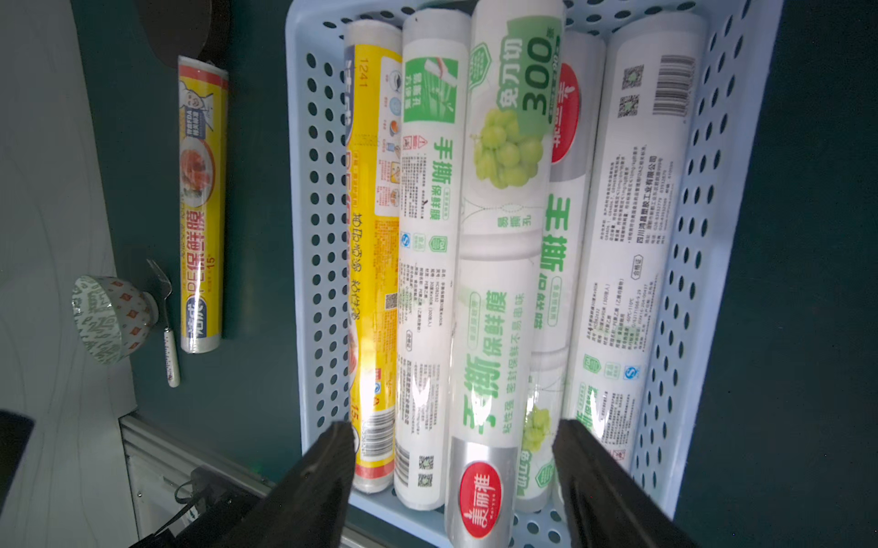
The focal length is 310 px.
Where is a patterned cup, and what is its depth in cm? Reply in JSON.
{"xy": [114, 311], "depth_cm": 38.7}
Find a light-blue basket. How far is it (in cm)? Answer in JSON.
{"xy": [739, 46], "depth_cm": 13.6}
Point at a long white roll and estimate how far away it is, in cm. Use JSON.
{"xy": [654, 52], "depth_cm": 16.3}
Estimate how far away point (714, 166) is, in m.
0.146
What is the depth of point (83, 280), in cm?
40.4
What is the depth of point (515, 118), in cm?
15.1
